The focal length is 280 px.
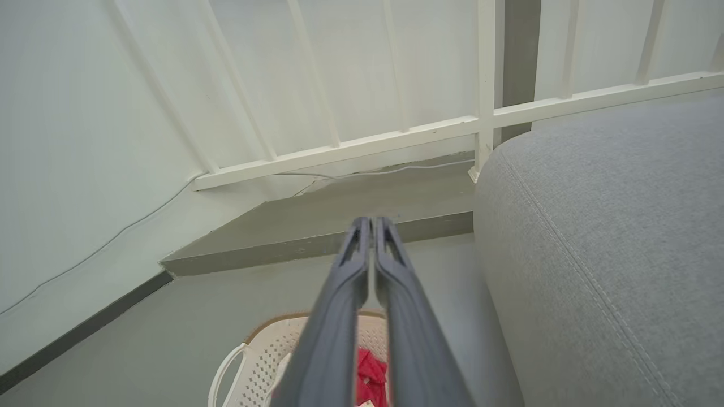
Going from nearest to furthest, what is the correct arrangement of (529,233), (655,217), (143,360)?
(655,217) → (529,233) → (143,360)

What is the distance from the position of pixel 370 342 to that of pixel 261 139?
57.2 cm

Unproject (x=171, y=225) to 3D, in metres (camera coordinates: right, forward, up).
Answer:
(-0.579, 0.832, -0.068)

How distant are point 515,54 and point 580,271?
81.7cm

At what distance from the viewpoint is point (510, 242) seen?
337mm

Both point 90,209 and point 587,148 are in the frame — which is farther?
point 90,209

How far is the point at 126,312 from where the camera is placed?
80.6 centimetres

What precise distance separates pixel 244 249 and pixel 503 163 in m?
0.703

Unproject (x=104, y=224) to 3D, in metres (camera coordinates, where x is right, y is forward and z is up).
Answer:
(-0.688, 0.715, -0.055)

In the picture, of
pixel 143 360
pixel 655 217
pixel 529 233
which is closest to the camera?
pixel 655 217

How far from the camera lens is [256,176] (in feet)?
2.662

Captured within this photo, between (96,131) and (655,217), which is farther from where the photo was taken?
(96,131)

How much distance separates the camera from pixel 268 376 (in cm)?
46.8

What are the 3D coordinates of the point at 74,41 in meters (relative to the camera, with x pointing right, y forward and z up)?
(-0.646, 0.578, 0.367)

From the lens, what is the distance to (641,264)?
201 millimetres

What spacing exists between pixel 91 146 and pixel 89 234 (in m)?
0.234

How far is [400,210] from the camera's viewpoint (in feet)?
2.483

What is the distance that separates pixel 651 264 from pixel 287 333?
49.7 cm

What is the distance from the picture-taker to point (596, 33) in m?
0.612

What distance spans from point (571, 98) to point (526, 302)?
0.611 metres

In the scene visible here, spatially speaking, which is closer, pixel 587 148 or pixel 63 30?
pixel 587 148

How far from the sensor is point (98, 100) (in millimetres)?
637

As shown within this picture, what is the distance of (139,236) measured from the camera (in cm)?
78.1
